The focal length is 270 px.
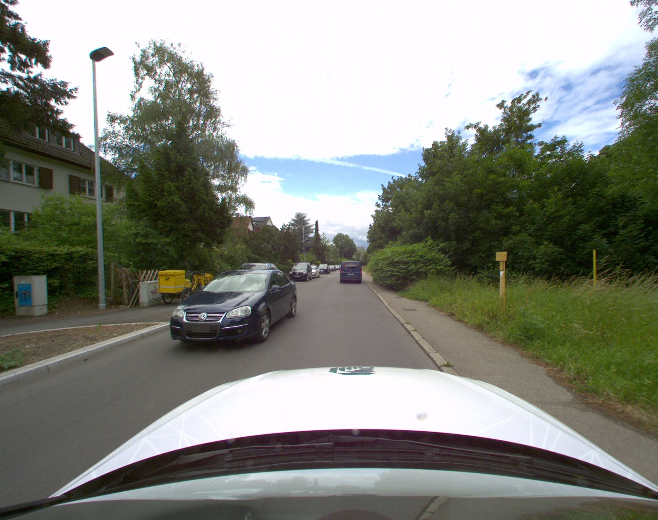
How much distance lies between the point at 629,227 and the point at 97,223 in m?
20.1

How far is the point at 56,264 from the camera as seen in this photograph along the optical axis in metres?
9.20

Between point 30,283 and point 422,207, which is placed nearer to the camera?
point 30,283

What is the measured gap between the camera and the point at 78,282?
10620mm

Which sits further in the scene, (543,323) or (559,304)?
(559,304)

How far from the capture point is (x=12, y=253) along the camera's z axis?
30.6ft

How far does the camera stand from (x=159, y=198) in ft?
41.6

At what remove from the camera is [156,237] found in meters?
12.7

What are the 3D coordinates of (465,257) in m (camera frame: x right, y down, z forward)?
(8.22, -0.13, 15.85)

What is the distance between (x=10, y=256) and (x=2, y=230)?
55.6 inches

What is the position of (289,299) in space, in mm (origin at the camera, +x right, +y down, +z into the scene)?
(-1043, 1078, 7574)

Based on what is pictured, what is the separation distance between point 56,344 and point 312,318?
5242 mm

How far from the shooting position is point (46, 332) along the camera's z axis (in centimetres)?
663

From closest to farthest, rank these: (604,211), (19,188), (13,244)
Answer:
1. (13,244)
2. (604,211)
3. (19,188)

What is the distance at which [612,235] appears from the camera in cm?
1084

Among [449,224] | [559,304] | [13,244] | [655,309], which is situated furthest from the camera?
[449,224]

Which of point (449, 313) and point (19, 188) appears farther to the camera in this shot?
point (19, 188)

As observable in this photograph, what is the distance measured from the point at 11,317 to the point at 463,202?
19.6 m

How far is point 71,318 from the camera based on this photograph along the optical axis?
8210 mm

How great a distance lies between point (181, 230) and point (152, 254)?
64.2 inches

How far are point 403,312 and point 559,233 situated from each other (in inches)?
345

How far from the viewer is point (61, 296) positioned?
9436 mm

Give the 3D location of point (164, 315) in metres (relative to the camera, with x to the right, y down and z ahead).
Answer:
(-4.81, 1.62, 8.46)
